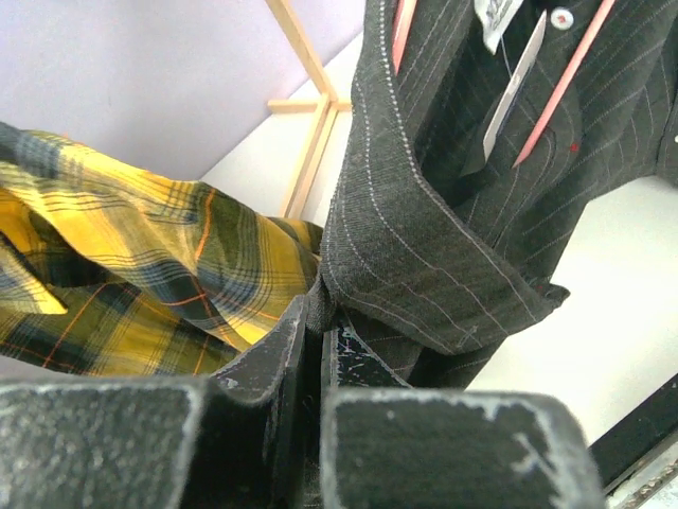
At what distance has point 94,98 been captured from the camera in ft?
1.969

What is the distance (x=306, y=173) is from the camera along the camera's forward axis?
26.21 inches

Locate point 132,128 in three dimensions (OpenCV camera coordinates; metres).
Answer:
(-0.329, -0.206, 0.661)

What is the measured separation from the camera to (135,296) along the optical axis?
45.9 cm

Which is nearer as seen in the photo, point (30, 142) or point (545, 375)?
point (30, 142)

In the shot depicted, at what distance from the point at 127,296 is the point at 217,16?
44.4 cm

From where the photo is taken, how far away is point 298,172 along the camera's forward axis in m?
0.647

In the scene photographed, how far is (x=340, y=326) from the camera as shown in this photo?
0.111 metres

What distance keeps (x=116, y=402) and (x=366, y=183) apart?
89 mm

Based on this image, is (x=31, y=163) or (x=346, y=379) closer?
(x=346, y=379)

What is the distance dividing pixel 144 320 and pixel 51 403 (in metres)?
0.470

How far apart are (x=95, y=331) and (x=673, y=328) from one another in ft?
1.946

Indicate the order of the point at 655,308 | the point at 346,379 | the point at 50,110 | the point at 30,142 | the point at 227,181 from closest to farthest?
the point at 346,379
the point at 30,142
the point at 655,308
the point at 50,110
the point at 227,181

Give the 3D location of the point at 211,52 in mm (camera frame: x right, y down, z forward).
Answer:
(-201, -325, 653)

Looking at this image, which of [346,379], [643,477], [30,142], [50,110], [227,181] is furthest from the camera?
[227,181]

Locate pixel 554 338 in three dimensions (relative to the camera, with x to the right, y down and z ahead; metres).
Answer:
(0.241, 0.091, 0.459)

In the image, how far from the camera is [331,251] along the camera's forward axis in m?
0.116

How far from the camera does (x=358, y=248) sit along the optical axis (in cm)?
11.4

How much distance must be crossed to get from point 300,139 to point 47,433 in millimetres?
735

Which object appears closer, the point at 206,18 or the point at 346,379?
the point at 346,379

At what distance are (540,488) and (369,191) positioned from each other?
8.8cm

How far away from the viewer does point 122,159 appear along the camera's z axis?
685 mm

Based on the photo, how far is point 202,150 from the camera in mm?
759
